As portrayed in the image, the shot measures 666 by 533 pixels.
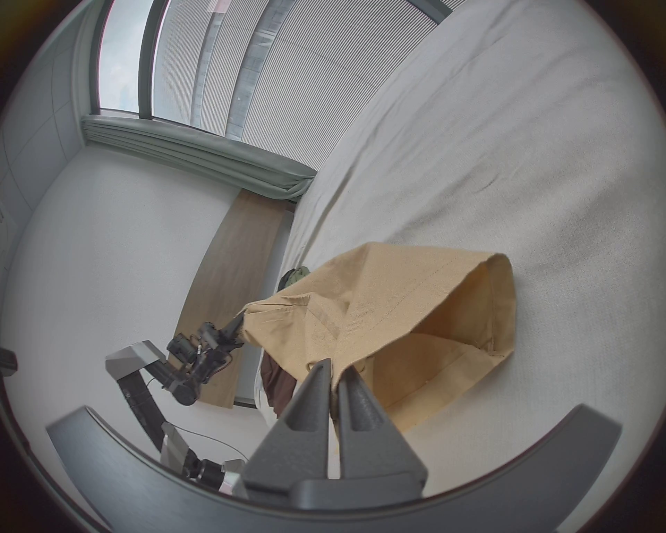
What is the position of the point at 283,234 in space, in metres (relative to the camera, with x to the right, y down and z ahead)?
(-0.374, -0.252, 1.334)

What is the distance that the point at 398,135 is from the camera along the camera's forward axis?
34.9 cm

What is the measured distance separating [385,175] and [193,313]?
109.6cm

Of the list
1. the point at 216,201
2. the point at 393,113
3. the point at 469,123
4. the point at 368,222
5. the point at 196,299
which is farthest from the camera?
the point at 216,201

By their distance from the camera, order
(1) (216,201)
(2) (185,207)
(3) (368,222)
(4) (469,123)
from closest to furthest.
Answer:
1. (4) (469,123)
2. (3) (368,222)
3. (2) (185,207)
4. (1) (216,201)

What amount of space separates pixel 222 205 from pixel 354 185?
1.156 metres

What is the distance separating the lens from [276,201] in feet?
4.502

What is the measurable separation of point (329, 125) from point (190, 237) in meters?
1.178

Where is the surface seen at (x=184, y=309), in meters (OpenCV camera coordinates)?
(-0.826, 0.235, 0.803)

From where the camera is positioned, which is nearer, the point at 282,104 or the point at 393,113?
the point at 393,113

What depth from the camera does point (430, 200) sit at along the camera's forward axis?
0.218 m

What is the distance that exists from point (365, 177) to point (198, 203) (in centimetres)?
129.0

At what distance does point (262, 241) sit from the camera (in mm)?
1182

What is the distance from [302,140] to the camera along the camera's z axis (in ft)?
3.573

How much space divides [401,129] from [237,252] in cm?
109.0

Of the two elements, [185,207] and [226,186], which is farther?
[226,186]

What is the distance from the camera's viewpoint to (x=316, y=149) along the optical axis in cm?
114.5

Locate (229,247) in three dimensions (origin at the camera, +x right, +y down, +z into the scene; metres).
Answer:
(-0.672, -0.128, 1.061)

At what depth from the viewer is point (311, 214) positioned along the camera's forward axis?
0.843 meters

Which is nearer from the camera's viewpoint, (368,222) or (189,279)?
(368,222)

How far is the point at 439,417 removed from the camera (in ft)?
0.384

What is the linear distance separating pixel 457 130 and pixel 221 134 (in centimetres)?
153.6

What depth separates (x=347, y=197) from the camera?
0.505 meters
